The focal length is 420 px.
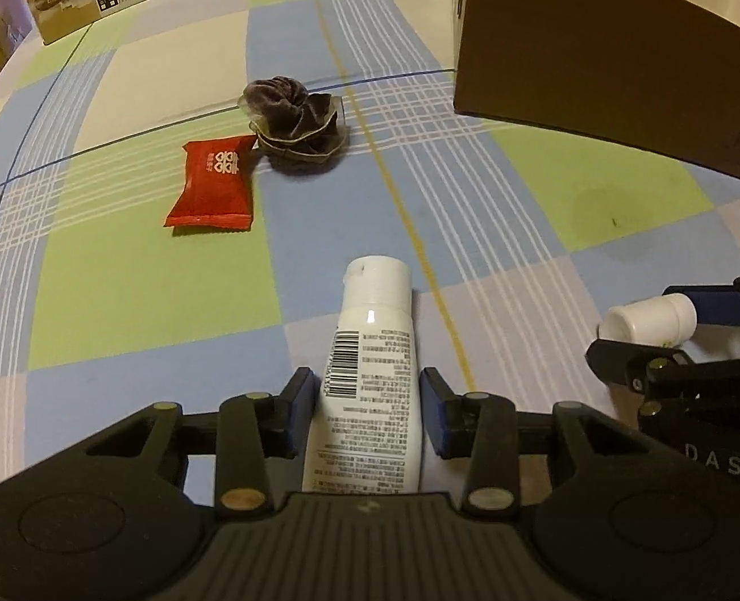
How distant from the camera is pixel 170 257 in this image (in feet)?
0.674

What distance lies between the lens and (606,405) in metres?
0.165

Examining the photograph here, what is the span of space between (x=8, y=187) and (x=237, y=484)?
1.113 feet

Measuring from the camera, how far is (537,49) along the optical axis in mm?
201

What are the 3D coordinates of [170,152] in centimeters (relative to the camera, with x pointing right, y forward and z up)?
(-13.2, 24.5, 9.6)

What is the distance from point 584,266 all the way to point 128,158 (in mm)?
291

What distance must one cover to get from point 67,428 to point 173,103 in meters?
0.239

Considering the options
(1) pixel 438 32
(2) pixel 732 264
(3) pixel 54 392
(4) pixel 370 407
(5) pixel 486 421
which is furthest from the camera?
(1) pixel 438 32

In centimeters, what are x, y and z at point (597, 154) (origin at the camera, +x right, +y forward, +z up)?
(15.2, 24.1, 9.5)

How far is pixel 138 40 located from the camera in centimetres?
32.9

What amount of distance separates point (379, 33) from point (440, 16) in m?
0.072

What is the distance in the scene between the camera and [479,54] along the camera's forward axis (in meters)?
0.215

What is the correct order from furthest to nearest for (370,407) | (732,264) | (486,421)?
1. (732,264)
2. (370,407)
3. (486,421)

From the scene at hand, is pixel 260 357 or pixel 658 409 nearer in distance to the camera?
pixel 658 409

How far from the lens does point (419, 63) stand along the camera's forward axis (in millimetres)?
287

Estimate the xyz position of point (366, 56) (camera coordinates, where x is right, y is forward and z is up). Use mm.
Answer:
(-2, 292, 189)

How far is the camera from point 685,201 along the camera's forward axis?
0.734 feet

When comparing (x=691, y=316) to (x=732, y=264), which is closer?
(x=691, y=316)

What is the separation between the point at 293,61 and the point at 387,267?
22.3cm

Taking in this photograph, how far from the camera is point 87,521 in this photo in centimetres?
4.8

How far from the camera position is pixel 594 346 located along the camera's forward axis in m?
0.167

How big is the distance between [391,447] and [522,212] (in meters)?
0.147

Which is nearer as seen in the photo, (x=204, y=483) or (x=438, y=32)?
(x=204, y=483)
